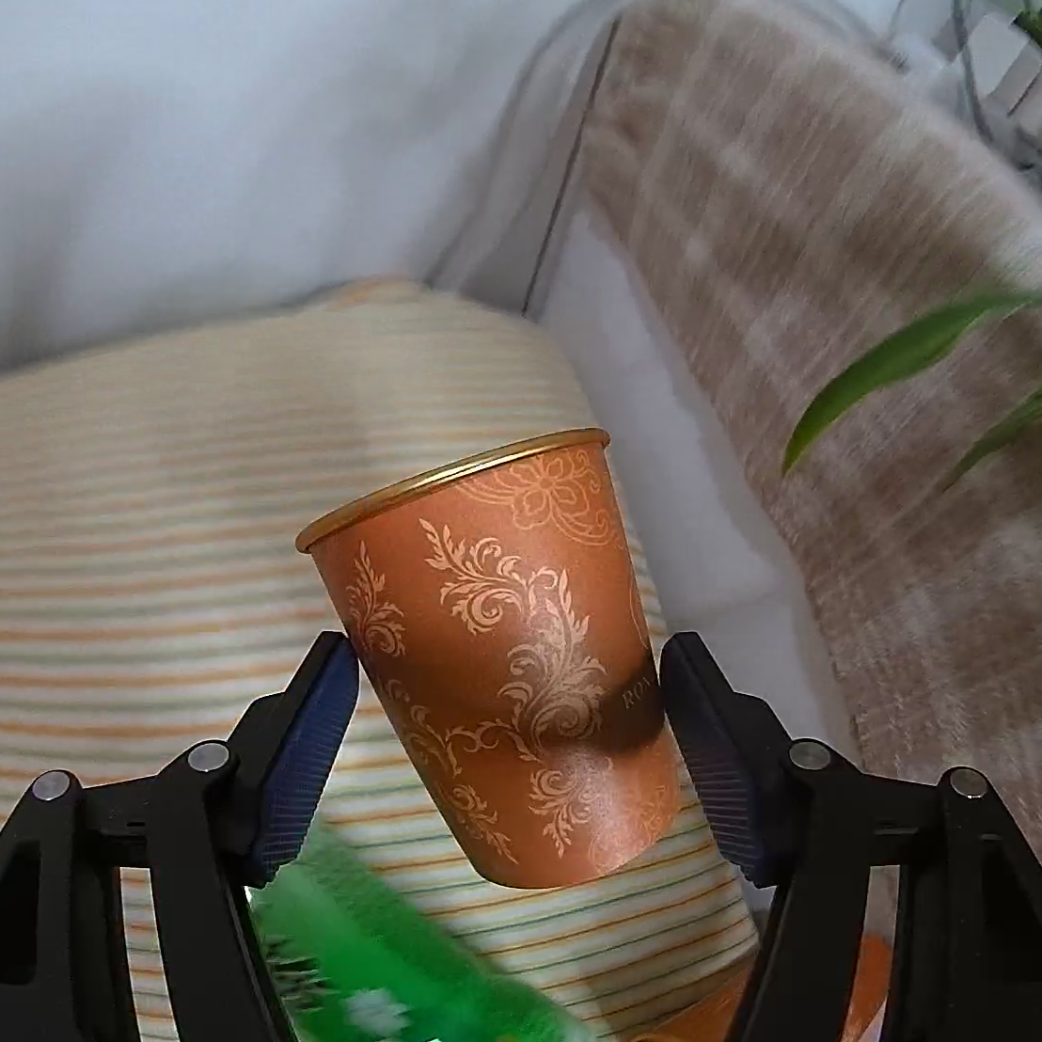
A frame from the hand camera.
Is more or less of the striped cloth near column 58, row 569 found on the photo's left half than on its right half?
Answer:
More.
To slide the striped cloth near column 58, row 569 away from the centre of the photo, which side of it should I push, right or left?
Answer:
Right.
